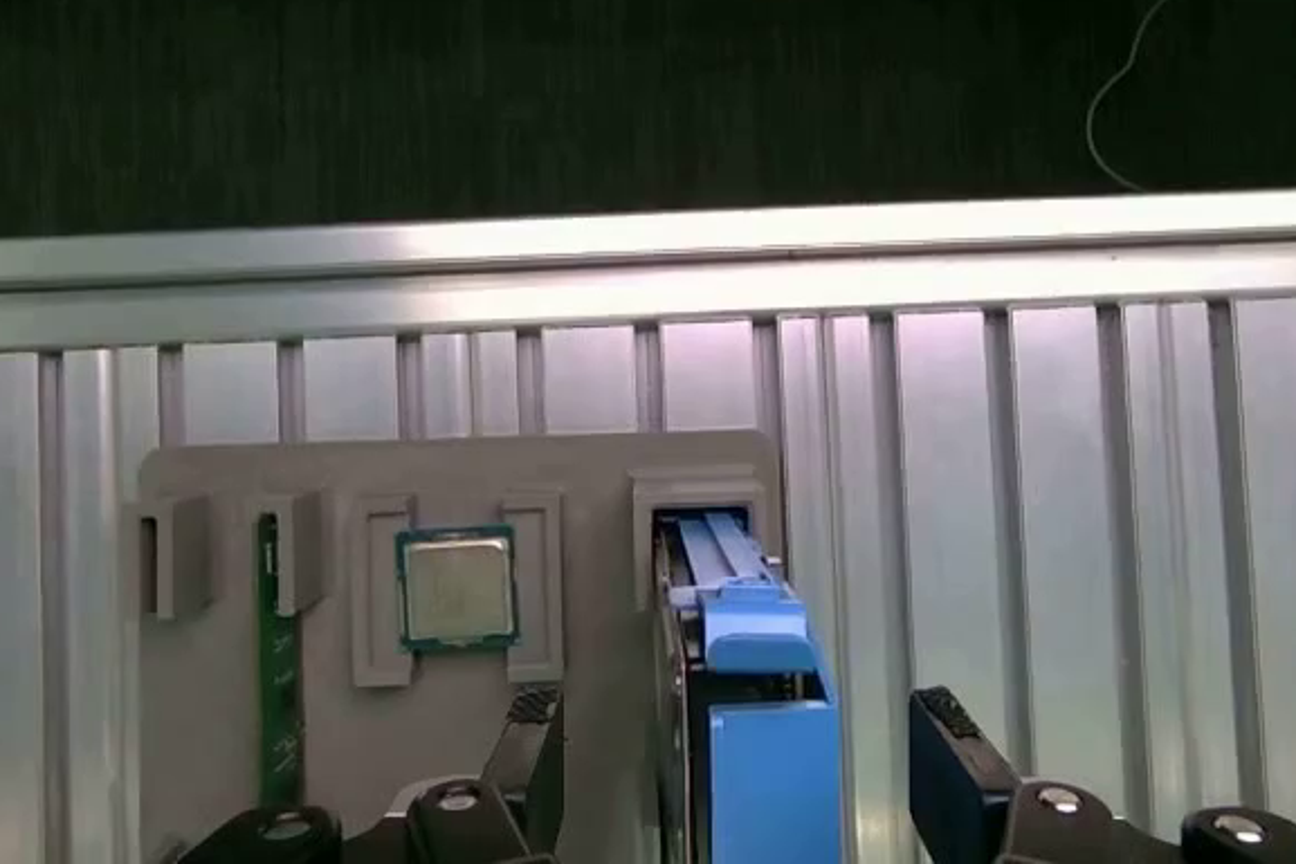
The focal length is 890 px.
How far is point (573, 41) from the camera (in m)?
1.133
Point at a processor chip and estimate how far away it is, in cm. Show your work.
Position in the image: (452, 571)
Endpoints: (454, 530), (461, 647)
Span in pixels = √((461 - 454)² + (647 - 530)²) = 117 px
Real span ≈ 3.6 cm
Depth = focal length × real span / span in pixels = 890 × 3.6 / 117 = 27.4 cm
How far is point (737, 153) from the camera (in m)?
1.131
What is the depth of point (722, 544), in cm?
21.4
